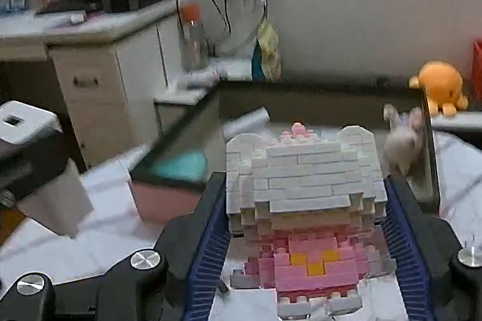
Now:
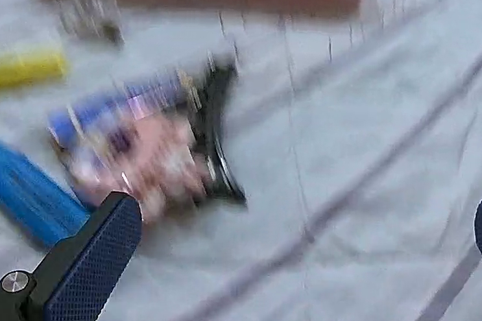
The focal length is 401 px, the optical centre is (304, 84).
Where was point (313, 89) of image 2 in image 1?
out of view
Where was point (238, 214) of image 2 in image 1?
out of view
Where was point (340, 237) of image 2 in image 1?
out of view
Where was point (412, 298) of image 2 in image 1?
out of view
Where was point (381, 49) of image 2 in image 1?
hidden
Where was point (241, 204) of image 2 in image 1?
out of view
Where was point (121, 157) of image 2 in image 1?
out of view
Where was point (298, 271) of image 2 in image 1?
out of view
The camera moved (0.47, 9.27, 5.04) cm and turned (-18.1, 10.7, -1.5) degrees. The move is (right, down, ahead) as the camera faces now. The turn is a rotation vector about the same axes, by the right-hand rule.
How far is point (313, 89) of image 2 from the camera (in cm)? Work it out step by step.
In image 1: out of view, so can't triangulate
Estimated depth ≈ 21.6 cm
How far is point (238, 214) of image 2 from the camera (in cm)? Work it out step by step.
In image 1: out of view, so can't triangulate
Estimated depth ≈ 15.4 cm
